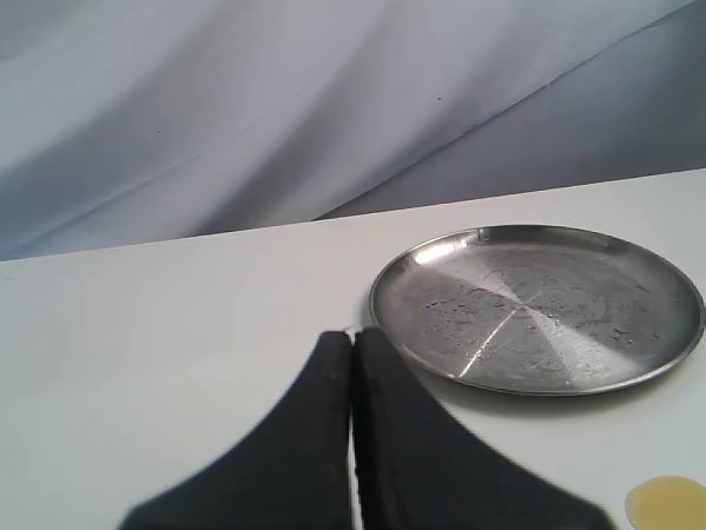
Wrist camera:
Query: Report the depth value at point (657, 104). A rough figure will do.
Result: 92 centimeters
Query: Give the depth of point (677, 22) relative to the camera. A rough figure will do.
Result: 86 centimeters
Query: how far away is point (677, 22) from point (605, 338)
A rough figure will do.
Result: 68 centimeters
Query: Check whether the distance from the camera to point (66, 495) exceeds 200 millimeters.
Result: Yes
